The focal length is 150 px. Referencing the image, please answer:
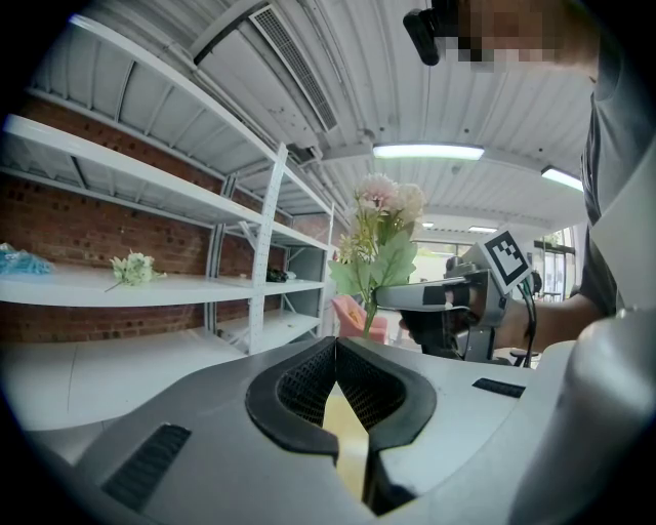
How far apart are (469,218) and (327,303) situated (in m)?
3.823

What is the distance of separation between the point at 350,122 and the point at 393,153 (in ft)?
2.145

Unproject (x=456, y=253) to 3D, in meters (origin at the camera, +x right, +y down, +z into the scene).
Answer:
(4.398, -0.301, 4.626)

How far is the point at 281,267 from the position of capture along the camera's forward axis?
199.6cm

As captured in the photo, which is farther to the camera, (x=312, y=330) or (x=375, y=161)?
(x=375, y=161)

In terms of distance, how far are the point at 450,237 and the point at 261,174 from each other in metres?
5.904

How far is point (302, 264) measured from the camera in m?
1.943

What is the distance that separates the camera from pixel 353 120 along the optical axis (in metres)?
1.424

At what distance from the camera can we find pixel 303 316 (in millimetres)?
1763

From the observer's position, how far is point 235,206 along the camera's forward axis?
0.656 metres

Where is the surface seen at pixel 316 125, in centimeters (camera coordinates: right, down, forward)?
(-16.6, -143.9, 131.7)

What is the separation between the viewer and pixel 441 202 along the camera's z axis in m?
2.948

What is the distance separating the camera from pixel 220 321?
1204 millimetres

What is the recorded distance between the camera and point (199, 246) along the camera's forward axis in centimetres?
102.0

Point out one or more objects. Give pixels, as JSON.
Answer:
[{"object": "flowers", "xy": [381, 231]}]

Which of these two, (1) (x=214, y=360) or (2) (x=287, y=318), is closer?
(1) (x=214, y=360)

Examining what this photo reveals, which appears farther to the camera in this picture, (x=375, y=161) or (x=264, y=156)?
(x=375, y=161)

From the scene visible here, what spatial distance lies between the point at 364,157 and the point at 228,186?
165.5cm
